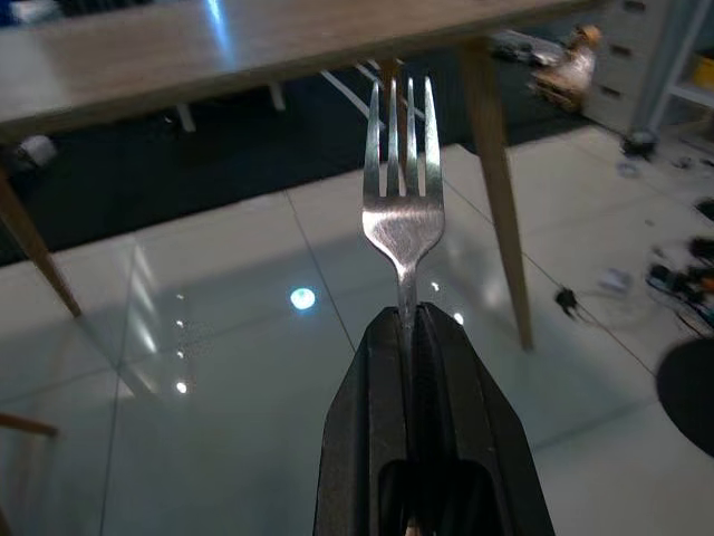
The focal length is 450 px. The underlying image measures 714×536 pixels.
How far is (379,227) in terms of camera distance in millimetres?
122

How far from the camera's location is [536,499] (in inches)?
2.52

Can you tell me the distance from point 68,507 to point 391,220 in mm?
990

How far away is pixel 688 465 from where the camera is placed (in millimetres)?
772

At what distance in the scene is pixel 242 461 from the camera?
2.746 feet

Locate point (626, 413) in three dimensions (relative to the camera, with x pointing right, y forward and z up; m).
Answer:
(0.492, 0.833, -0.276)

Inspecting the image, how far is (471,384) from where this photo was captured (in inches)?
3.07

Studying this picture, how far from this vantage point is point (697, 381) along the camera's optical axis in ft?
2.828

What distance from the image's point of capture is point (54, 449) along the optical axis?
91.1 centimetres

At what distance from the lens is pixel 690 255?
113.1cm

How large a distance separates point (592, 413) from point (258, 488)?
61.9cm

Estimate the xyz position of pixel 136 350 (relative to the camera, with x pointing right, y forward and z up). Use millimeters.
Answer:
(-527, 1087, -208)

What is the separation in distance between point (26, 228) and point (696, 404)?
146.8cm

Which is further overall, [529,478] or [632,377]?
[632,377]

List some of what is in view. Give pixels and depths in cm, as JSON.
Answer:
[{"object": "silver fork", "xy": [404, 223], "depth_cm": 12.2}]

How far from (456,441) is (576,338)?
3.293 feet

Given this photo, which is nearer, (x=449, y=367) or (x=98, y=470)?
(x=449, y=367)

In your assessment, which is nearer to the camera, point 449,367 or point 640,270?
point 449,367
